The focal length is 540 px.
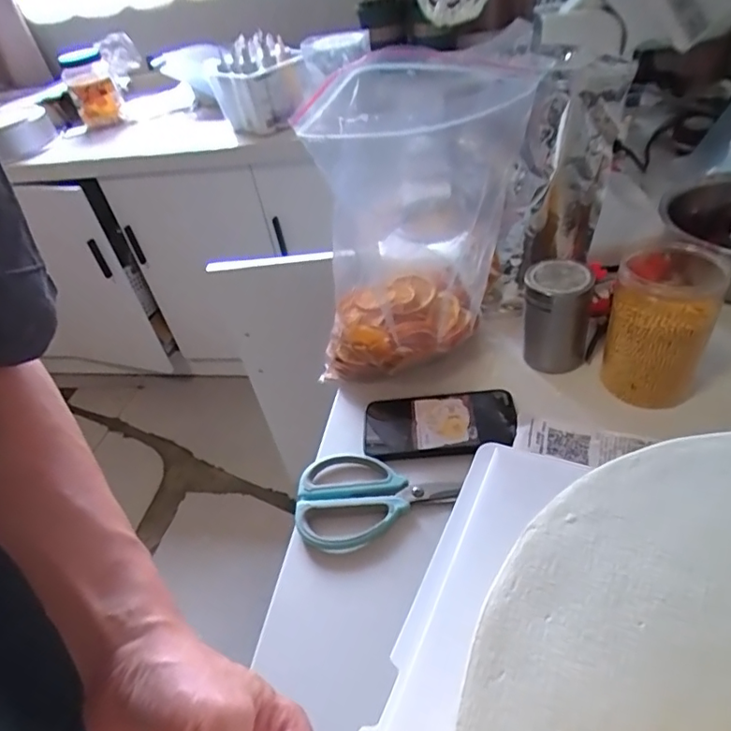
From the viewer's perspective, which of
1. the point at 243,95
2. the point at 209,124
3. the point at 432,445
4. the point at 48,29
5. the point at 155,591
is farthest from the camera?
the point at 48,29

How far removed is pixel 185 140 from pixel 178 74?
174 mm

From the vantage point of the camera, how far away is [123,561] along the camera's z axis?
295 mm

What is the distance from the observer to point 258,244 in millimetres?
1386

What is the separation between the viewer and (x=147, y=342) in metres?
1.66

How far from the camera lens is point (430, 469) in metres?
0.50

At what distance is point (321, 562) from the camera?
1.473 ft

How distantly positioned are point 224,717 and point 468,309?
42.7 cm

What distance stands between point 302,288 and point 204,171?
1.387 feet

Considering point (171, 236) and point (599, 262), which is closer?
point (599, 262)

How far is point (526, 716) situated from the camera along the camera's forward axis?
148 mm

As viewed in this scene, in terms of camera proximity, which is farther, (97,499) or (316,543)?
(316,543)

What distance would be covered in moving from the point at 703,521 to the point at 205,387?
182.9 cm

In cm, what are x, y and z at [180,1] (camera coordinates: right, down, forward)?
(-62.2, -122.3, 181.7)

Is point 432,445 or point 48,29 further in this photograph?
point 48,29

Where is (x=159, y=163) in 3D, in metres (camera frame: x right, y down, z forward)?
(-0.508, -0.499, 1.333)

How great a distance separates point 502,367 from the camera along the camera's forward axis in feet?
1.98

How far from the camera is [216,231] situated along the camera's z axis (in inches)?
53.02

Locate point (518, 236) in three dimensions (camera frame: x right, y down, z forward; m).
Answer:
(0.168, -0.142, 0.589)

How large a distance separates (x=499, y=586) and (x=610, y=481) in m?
0.06

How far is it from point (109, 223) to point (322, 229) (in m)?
0.65

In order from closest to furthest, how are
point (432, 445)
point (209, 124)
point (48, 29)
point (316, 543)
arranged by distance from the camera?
1. point (316, 543)
2. point (432, 445)
3. point (209, 124)
4. point (48, 29)

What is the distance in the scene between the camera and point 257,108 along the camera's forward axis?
49.24 inches
